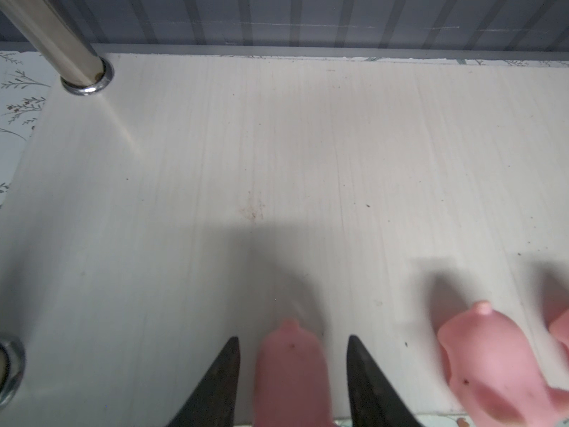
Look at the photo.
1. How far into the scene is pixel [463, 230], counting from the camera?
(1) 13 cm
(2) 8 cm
(1) 13 cm
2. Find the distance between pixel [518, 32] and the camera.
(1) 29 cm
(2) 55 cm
(1) 29 cm
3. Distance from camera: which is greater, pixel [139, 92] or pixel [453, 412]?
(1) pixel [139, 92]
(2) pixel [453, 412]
(1) pixel [139, 92]
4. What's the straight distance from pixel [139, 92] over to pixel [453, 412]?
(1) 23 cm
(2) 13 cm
(1) 23 cm
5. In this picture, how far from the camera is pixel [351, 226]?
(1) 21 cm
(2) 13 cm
(2) 13 cm
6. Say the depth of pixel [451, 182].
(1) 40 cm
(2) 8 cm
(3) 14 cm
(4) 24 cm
(3) 14 cm
